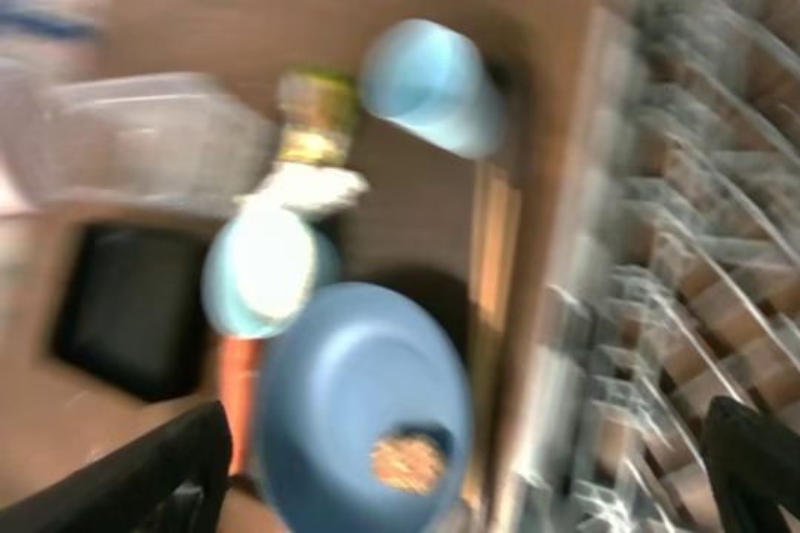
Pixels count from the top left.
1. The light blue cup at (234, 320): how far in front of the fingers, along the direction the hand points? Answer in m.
0.312 meters ahead.
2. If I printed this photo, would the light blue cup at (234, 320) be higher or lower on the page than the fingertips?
In the photo, the light blue cup at (234, 320) appears higher than the fingertips.
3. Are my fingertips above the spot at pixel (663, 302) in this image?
No.
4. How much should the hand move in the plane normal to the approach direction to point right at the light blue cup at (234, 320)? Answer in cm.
Shift 22.1 centimeters left and 16.3 centimeters down.
